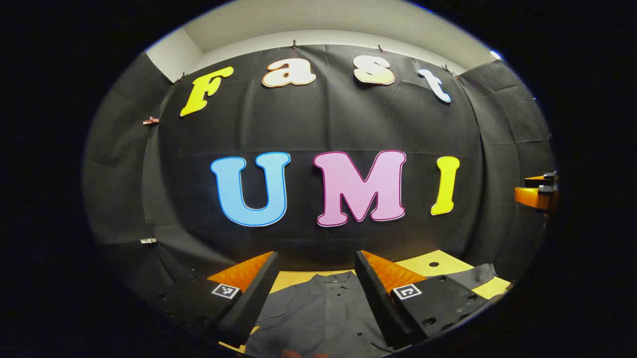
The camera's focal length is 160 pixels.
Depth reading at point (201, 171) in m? The depth is 0.559 m.
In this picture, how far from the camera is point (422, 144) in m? It's 0.557 m away.
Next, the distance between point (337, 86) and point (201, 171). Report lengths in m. Around 0.729 m.
